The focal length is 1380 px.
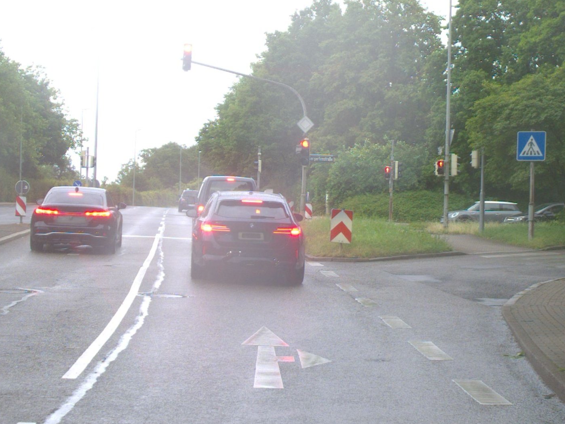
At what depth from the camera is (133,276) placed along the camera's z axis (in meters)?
22.9

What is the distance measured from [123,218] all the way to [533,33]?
44.4m

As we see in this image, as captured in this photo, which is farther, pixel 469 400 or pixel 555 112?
pixel 555 112

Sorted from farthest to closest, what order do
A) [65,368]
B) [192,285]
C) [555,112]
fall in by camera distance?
[555,112], [192,285], [65,368]

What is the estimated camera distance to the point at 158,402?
1034 cm

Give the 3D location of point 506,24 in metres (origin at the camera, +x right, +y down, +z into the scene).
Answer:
(11.95, -9.92, 73.48)

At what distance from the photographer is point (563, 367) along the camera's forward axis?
12234mm

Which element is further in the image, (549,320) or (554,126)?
(554,126)

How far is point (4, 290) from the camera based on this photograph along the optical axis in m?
19.4

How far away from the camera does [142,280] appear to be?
22.1 metres

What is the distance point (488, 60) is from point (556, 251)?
39.6 meters

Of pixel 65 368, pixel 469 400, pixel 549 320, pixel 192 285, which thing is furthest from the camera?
pixel 192 285

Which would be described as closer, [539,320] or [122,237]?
[539,320]

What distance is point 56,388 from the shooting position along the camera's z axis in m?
10.8

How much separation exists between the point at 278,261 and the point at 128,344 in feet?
29.0

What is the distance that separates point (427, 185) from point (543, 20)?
35.0 ft

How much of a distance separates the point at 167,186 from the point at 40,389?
38.5 feet

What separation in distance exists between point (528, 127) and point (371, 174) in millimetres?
32034

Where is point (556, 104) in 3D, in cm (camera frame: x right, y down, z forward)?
(813, -317, 4078)

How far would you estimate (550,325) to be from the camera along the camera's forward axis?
16532 millimetres

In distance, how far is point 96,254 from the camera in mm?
29053

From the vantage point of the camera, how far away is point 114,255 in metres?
29.6

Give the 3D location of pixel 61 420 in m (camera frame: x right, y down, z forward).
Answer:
(-1.49, 1.40, 9.34)
